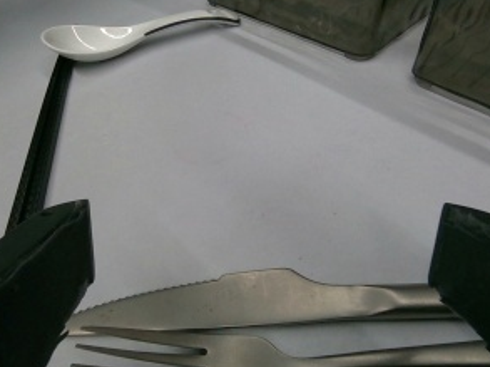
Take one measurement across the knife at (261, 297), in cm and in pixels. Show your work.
Real size ≈ 1.9 cm
Edges: (260, 271), (262, 324)
Size in the image = √((262 − 260)² + (324 − 271)²) = 53 px
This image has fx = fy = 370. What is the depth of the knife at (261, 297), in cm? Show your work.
Distance = focal length × real size ÷ size in the image = 370 × 1.9 ÷ 53 = 13.3 cm
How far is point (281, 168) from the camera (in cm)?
16.8
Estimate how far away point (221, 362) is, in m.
0.116
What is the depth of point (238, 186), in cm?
16.4
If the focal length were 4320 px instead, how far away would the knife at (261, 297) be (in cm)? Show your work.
Distance = focal length × real size ÷ size in the image = 4320 × 1.9 ÷ 53 = 154.9 cm
